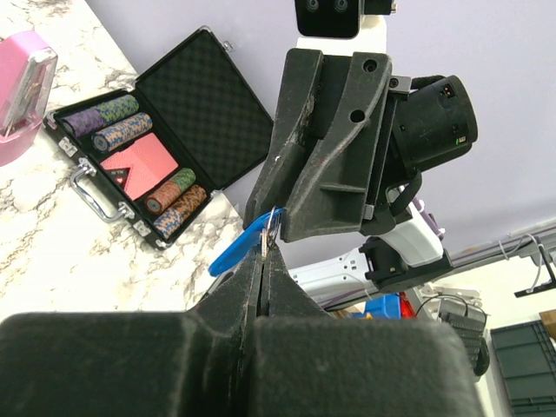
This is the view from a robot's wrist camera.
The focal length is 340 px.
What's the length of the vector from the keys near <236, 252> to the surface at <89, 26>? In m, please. 0.836m
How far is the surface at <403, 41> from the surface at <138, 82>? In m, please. 0.550m
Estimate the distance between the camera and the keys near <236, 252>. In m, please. 0.154m
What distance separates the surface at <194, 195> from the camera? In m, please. 0.735m
